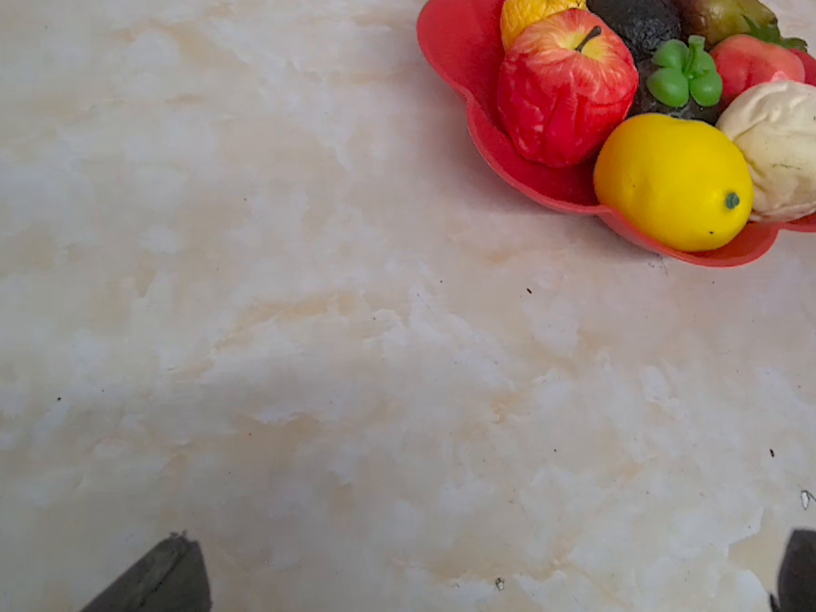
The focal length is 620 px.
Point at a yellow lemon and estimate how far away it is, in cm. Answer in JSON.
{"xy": [674, 175], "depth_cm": 27.4}
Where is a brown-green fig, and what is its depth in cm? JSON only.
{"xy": [717, 6], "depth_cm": 37.8}
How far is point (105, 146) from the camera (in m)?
0.296
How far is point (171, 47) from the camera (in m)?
0.342
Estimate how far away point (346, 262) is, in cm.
28.8
